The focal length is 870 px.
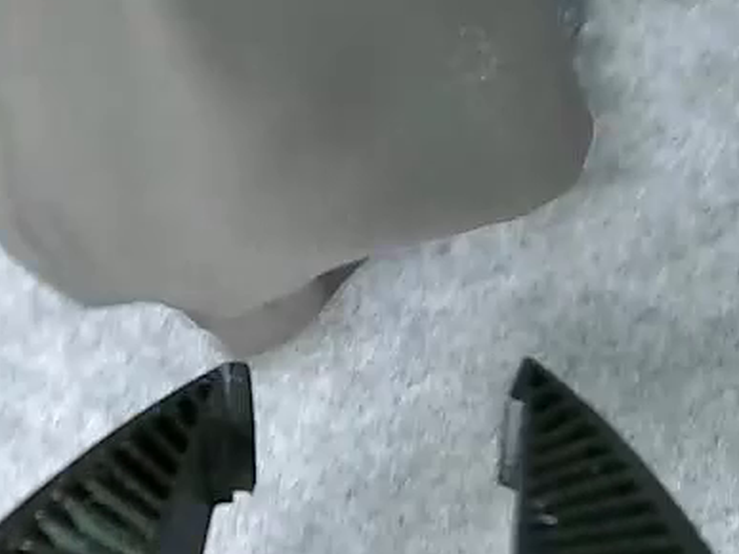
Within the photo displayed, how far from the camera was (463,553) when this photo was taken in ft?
0.876

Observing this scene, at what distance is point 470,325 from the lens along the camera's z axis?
0.790 feet

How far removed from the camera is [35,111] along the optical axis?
204mm

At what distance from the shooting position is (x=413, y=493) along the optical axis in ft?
0.849

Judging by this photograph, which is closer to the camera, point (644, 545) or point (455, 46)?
point (644, 545)

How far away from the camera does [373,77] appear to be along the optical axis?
20.2cm

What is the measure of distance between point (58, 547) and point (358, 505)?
177 millimetres

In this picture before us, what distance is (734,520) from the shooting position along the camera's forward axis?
10.52 inches

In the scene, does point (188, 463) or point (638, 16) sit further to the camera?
point (638, 16)

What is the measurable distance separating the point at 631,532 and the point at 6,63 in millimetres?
175

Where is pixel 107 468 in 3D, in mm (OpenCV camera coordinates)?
(-31, 22, 100)

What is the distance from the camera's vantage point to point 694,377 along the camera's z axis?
0.250 m

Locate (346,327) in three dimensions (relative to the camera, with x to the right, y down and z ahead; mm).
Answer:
(-6, 14, 239)

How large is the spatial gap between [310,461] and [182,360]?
4.8 cm

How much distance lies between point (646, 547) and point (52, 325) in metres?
0.184

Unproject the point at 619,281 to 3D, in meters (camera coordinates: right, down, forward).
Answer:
(0.066, 0.001, 0.238)

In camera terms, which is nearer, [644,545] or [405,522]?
[644,545]

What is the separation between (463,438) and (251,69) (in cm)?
12.3

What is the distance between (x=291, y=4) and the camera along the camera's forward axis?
0.194 m

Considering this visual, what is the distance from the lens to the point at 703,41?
216mm

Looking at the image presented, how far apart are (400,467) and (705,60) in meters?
0.135
